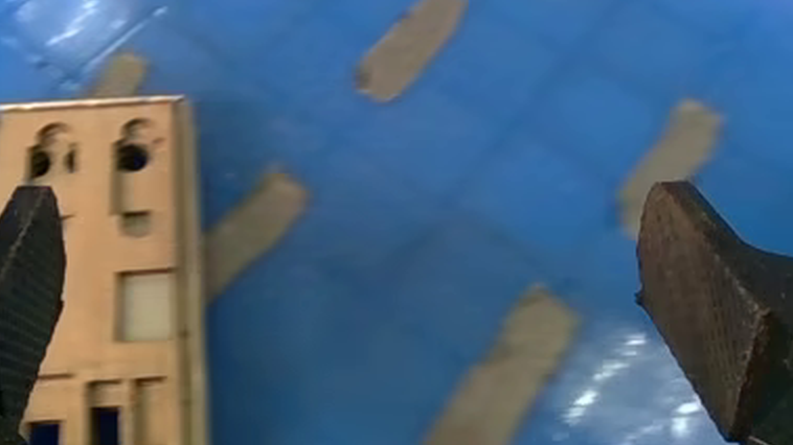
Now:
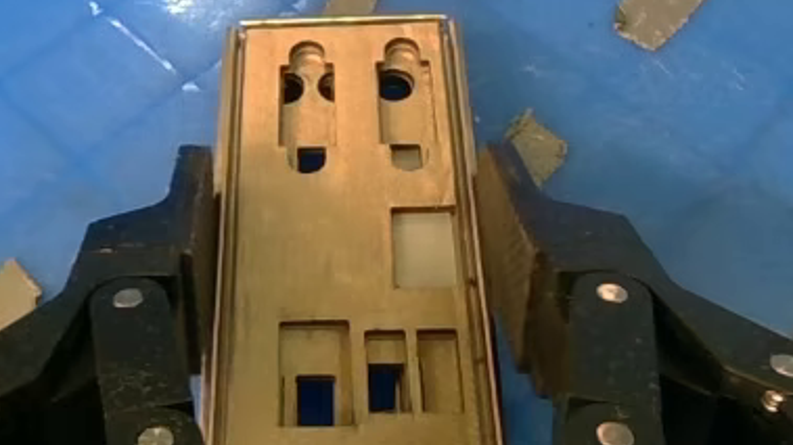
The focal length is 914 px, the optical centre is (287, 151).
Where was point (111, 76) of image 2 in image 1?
out of view
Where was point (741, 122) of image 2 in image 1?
[459, 162]
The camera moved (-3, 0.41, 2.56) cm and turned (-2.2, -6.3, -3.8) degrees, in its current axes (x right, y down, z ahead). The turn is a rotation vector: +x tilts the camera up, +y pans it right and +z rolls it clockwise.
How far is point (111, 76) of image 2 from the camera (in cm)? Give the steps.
Match in image 1: out of view, so can't triangulate
Depth by eye ≈ 20.7 cm
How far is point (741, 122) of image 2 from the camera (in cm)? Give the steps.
Match in image 1: (459, 162)
Lens distortion: small
Corrected for the turn = (459, 162) rotated by (2.2, 6.3, 3.8) degrees = (566, 142)
Parallax in x = 566 - 741 = -175 px
Pixels from centre = 566 - 287 = 279 px
Depth = (focal length × move right - pixels from centre × move ahead) / parallax = (914 × (-3) - 279 × 2.56) / (-175) = (-2742 - 714.24) / (-175) = -3456.24 / (-175) = 19.7 cm
